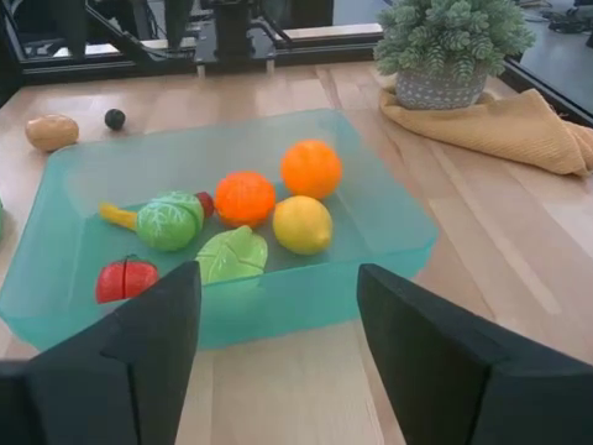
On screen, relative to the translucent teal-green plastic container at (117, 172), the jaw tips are lower.
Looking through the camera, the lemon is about 11.6in away.
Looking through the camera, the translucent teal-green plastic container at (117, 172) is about 14.2in away.
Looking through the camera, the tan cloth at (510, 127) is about 15.7in away.
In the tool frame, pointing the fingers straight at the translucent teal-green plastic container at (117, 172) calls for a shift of 5.0in left and 1.2in down.
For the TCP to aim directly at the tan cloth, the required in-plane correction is 10.1in right and 0.1in up.
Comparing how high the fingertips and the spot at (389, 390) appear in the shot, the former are higher.
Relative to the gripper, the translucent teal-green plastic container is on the left.
